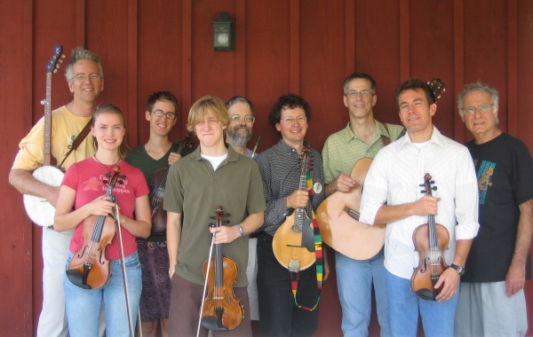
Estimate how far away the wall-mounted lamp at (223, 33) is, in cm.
413.7
